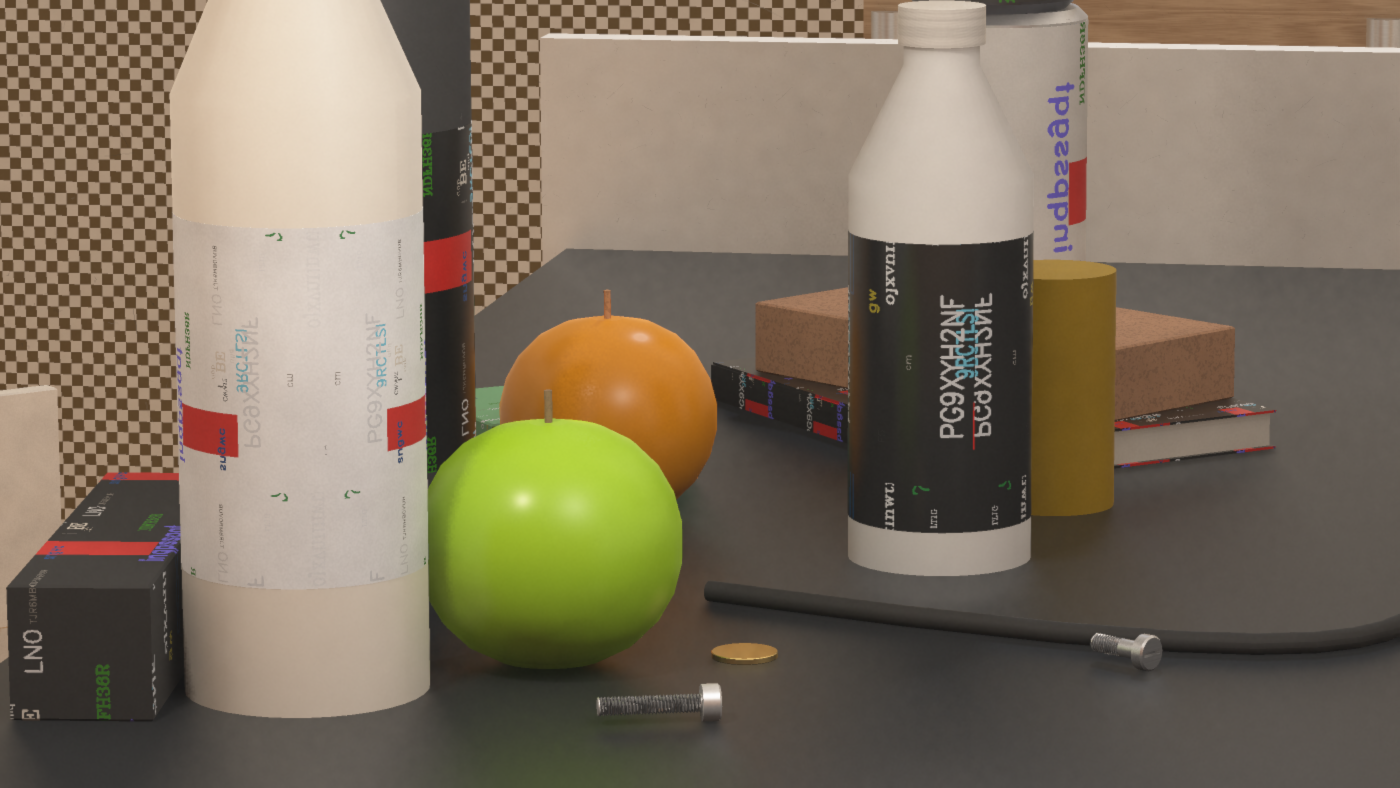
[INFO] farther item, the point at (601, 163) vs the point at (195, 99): The point at (601, 163)
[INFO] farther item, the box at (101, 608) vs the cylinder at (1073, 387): The cylinder
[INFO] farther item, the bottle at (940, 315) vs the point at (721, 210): The point at (721, 210)
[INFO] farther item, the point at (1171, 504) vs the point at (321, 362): The point at (1171, 504)
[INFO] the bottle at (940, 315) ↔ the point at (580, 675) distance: 0.20 m
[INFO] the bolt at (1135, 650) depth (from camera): 1.49 m
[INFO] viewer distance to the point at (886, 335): 1.62 m
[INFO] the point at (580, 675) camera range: 1.49 m
